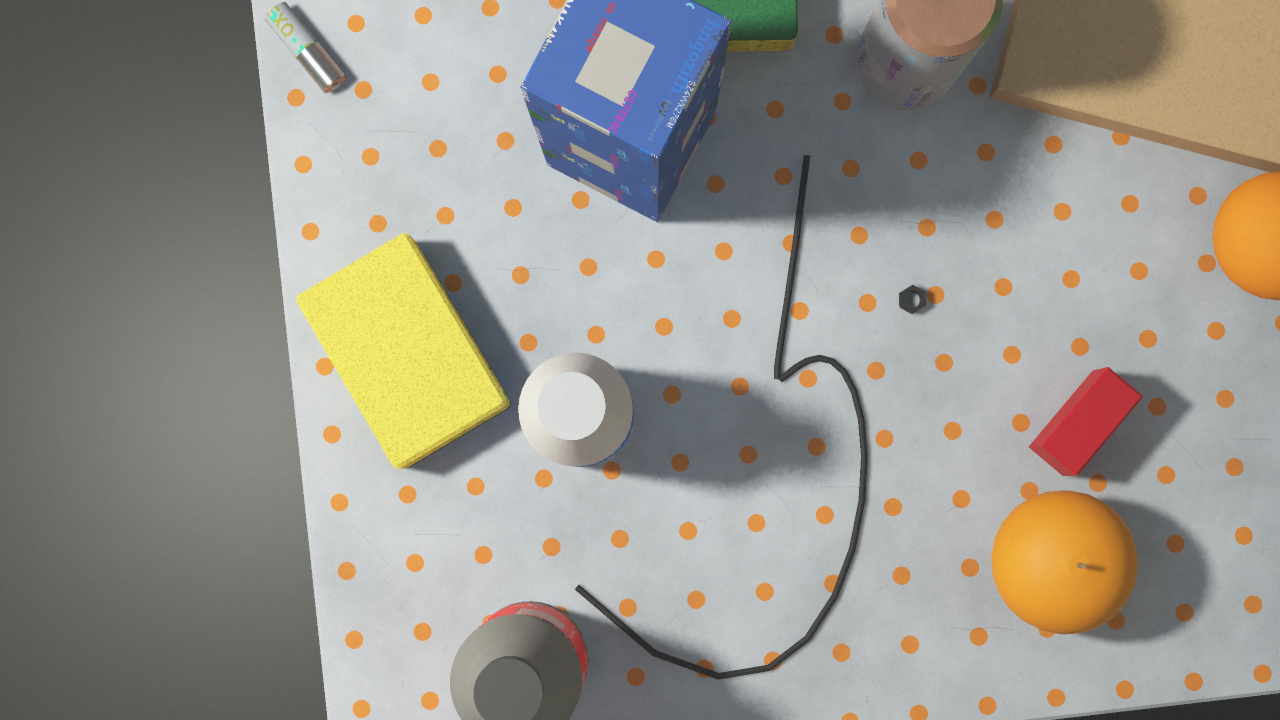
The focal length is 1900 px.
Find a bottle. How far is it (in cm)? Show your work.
Location: (576, 410)
Opposite edges: (561, 354), (590, 466)
Size in pixels = √((590 - 561)² + (466 - 354)²) = 116 px
Real size ≈ 5.3 cm
Depth = focal length × real size / size in pixels = 1900 × 5.3 / 116 = 86.8 cm
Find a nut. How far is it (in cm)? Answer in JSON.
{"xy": [918, 293], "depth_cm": 97.2}
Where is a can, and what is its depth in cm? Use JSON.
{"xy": [921, 47], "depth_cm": 85.2}
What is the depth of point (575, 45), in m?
0.782
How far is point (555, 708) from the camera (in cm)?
85.2
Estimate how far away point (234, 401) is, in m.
1.807
